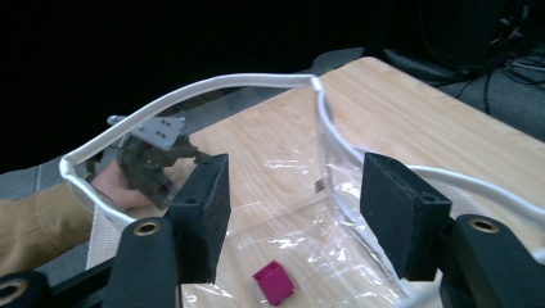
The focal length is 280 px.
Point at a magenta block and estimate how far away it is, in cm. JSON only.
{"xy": [271, 277], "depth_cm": 29.9}
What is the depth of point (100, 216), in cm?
20.6
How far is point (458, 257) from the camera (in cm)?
6.2
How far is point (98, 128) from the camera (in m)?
1.299
